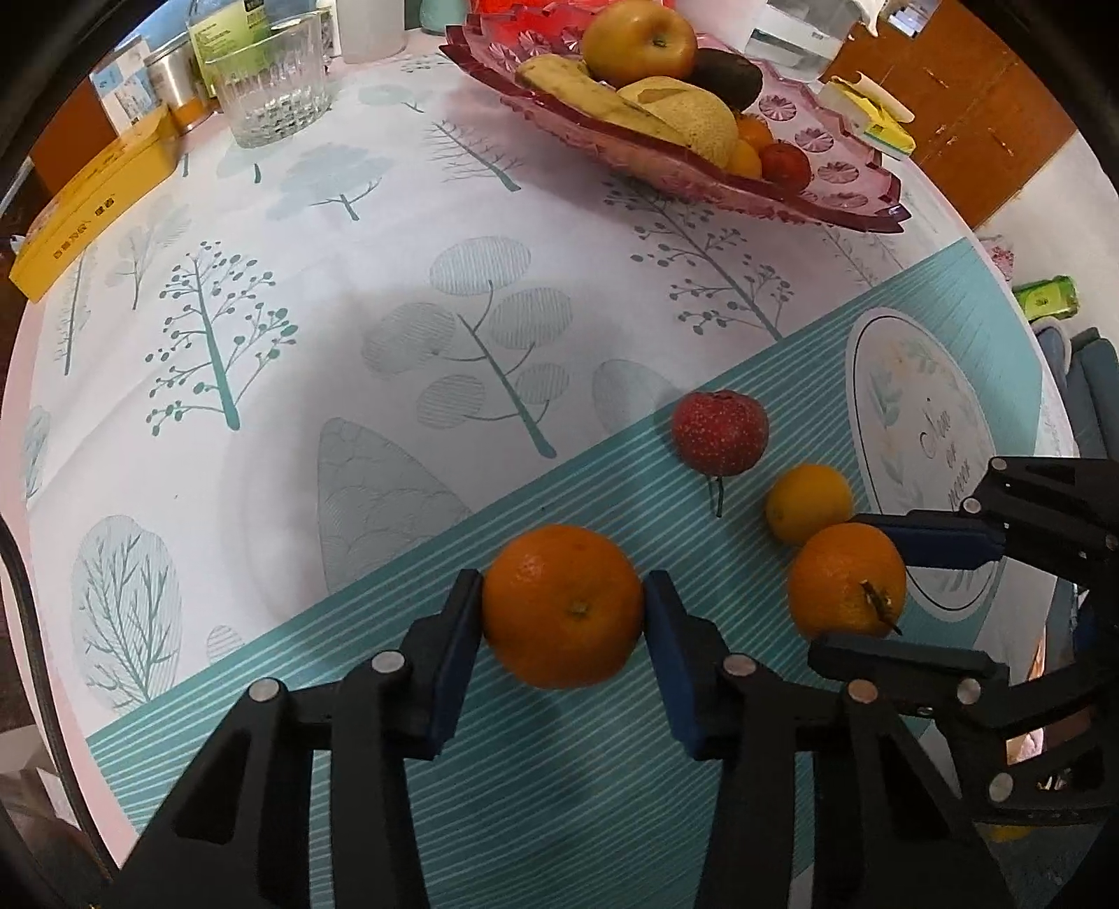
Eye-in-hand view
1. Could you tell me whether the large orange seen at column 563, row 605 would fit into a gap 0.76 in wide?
no
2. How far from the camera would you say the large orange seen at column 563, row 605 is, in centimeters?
10.0 cm
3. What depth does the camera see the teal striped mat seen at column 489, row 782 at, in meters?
0.114 m
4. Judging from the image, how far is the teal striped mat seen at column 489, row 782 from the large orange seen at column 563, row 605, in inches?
3.0 in
